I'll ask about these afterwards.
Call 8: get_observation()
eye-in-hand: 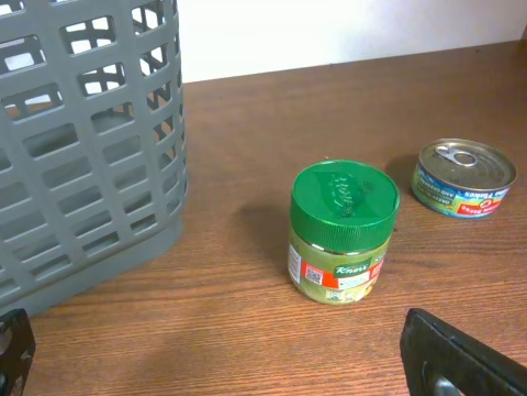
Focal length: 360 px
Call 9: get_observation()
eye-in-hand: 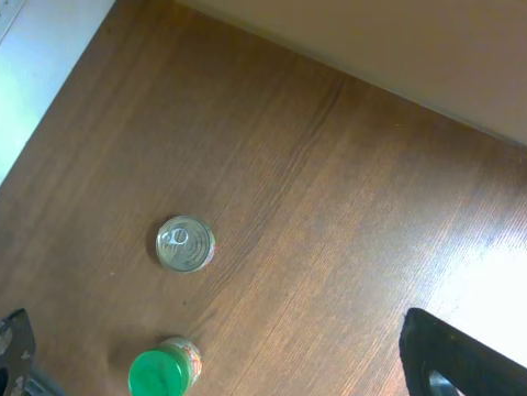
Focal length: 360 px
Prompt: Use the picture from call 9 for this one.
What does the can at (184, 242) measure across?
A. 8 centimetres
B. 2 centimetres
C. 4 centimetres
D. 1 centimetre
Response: A.

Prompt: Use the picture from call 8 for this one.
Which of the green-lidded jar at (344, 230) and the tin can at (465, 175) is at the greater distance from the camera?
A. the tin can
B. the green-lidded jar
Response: A.

